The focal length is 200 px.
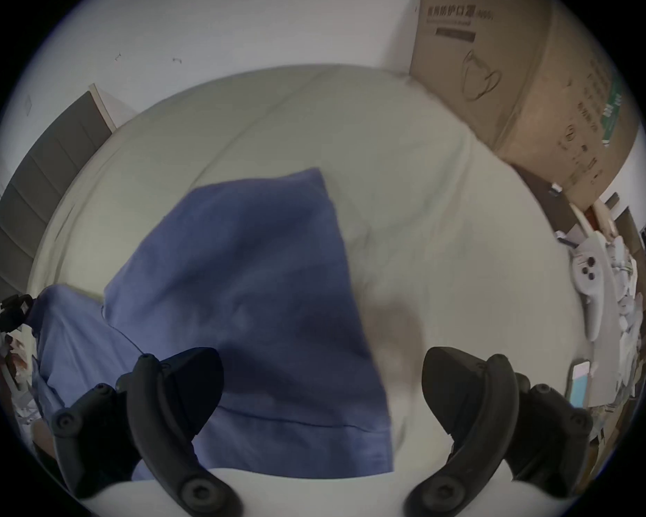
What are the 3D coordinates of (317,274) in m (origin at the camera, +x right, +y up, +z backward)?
(-0.003, -0.010, -0.121)

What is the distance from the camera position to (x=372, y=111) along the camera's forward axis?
241mm

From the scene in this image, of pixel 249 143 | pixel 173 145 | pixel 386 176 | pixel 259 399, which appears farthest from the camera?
pixel 173 145

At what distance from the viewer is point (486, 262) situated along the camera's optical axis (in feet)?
0.419

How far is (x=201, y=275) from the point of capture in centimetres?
11.9

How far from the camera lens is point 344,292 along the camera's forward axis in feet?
0.383

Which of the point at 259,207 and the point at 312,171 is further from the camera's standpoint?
the point at 312,171

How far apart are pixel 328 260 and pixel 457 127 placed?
358 millimetres

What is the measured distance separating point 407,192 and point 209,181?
0.613 ft

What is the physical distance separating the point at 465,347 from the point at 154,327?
0.701 ft

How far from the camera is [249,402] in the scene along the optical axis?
0.283ft

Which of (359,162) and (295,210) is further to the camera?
(359,162)

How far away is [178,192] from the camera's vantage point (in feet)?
0.525

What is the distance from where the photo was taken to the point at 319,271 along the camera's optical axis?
0.122 metres

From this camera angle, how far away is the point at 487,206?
6.24 inches

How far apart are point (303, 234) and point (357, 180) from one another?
0.072m

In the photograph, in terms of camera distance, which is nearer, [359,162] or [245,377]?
[245,377]

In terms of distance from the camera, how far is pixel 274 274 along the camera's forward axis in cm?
12.0

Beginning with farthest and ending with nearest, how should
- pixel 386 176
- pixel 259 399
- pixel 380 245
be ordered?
pixel 386 176
pixel 380 245
pixel 259 399

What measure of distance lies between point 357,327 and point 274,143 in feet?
0.659

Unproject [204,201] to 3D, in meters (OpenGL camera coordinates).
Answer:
(-0.104, 0.050, -0.149)

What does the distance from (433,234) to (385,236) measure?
1.64 inches

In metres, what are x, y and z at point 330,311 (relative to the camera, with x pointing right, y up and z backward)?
(0.004, -0.031, -0.111)
